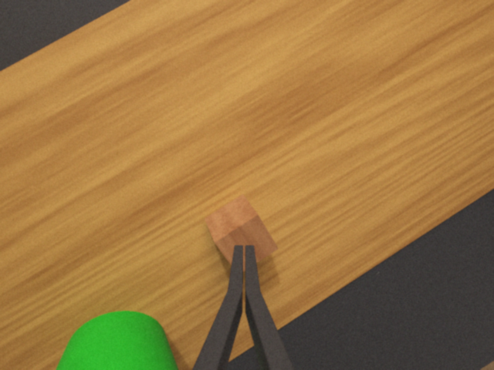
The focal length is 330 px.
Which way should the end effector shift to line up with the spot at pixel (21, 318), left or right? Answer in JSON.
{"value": "left"}

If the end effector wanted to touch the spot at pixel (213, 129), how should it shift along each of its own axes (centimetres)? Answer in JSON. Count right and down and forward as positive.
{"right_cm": -1.8, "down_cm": -4.3, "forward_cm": 5.8}

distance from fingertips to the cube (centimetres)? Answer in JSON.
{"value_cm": 2.7}

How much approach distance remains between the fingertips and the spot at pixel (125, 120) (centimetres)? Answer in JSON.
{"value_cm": 4.5}

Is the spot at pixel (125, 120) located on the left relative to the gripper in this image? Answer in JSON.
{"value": true}

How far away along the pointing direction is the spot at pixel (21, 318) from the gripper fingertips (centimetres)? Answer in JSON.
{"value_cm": 0.8}

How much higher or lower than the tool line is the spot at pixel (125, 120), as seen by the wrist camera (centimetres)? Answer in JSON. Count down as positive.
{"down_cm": -5.3}

